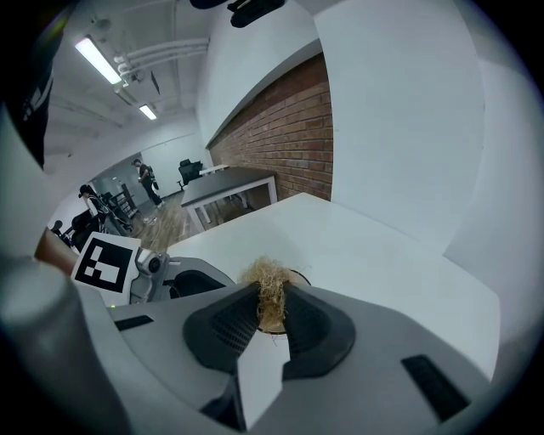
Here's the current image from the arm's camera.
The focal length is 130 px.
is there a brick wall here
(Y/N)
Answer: Y.
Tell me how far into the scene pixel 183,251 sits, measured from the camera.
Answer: 332 mm.
